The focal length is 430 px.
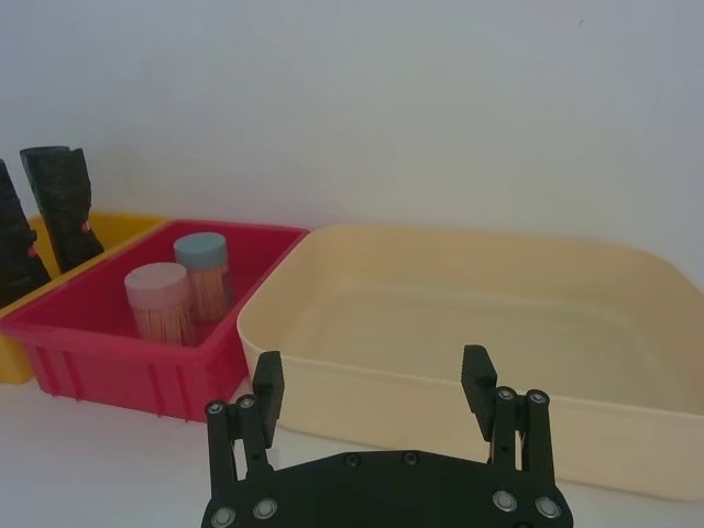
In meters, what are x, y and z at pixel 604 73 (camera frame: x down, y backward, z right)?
(-0.175, -0.391, 0.229)

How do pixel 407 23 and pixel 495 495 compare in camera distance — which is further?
pixel 407 23

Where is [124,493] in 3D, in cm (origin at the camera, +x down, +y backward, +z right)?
(15.5, -29.0, -15.5)

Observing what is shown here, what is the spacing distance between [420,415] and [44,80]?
1.905 feet

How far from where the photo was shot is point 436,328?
43.9 centimetres

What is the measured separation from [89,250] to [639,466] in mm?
528

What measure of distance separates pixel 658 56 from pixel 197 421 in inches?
19.65

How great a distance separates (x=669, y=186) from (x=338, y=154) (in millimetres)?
337

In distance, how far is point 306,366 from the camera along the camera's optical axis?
275 millimetres

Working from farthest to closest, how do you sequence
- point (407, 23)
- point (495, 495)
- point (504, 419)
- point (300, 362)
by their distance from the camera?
point (407, 23), point (300, 362), point (504, 419), point (495, 495)

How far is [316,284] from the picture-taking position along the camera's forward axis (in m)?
0.469

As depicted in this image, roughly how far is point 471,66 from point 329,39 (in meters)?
0.144

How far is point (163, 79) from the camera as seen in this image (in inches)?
19.28

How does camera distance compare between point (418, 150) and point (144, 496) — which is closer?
point (144, 496)

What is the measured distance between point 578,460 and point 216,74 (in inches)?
19.31

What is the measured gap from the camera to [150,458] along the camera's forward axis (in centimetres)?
31.3

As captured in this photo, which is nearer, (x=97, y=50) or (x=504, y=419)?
(x=504, y=419)

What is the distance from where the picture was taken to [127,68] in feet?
1.615

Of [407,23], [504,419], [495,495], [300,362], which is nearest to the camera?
[495,495]

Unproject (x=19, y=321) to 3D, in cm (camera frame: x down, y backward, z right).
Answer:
(4.5, -33.2, -26.0)

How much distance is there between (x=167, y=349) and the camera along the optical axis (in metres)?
0.305

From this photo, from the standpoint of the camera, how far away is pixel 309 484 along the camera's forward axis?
0.345 feet

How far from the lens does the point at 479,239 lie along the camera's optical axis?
460 mm
